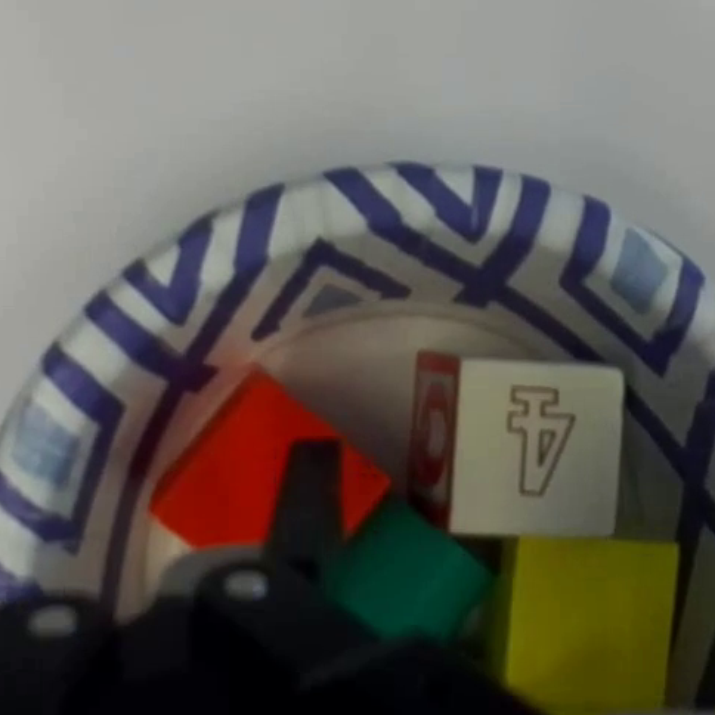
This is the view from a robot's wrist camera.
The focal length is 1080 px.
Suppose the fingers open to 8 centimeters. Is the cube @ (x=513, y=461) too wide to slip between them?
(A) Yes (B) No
B
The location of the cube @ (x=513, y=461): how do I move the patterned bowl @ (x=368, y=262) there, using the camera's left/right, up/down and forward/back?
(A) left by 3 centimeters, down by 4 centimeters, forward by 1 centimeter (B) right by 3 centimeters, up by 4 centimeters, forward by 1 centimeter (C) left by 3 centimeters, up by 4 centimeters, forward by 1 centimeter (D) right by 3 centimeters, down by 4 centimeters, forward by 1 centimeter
D
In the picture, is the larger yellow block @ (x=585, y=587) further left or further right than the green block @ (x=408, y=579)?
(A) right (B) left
A
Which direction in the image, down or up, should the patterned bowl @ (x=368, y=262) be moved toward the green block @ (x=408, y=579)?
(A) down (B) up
A
